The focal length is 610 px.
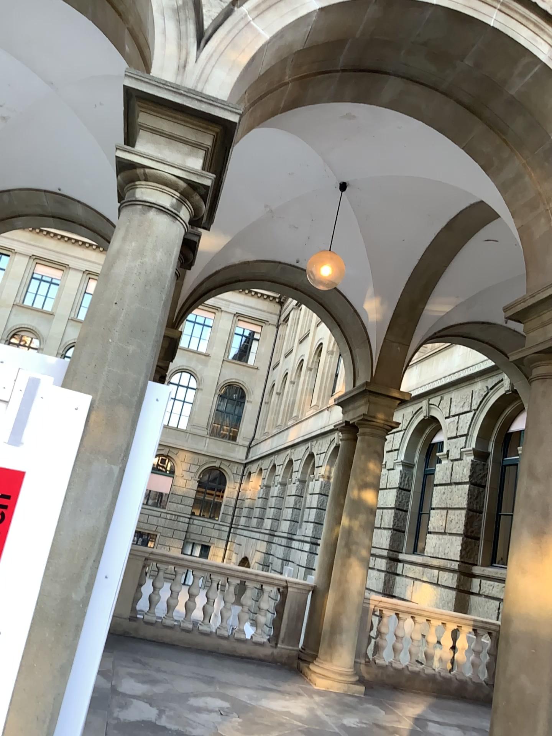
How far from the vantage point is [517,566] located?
3916 millimetres

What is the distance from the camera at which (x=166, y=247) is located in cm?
310

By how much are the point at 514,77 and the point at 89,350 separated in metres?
3.33

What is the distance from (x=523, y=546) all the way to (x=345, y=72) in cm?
349

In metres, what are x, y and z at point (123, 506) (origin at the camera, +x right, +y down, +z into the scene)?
(-0.73, 0.71, 2.96)

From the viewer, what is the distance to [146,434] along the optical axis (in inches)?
126

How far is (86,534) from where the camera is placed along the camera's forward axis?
2787 millimetres

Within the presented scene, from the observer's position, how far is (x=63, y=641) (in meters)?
2.69

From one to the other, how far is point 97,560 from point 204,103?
235 cm

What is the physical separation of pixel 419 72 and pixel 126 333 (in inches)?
119

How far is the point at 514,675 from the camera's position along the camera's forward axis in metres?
3.85

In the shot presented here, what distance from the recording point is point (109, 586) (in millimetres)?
3152

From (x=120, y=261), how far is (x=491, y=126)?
3.08 metres

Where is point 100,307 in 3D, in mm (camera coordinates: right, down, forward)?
(-850, -256, 2982)

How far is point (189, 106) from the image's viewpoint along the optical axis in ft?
10.3

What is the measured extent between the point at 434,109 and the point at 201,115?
7.57 ft

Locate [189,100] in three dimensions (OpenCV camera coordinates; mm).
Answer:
(-438, -1333, 3143)

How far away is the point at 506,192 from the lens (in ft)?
15.8
